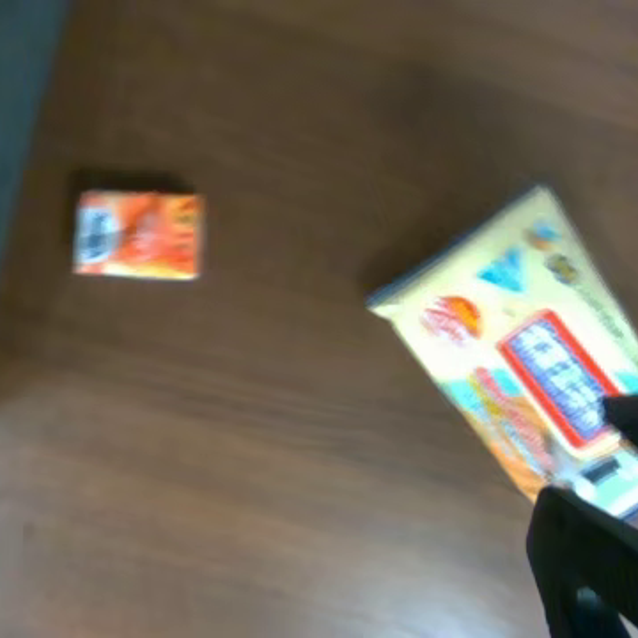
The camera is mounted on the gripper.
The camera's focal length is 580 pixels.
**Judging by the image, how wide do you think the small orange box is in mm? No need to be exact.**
Around 53 mm.

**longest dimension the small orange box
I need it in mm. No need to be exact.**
Around 78 mm.

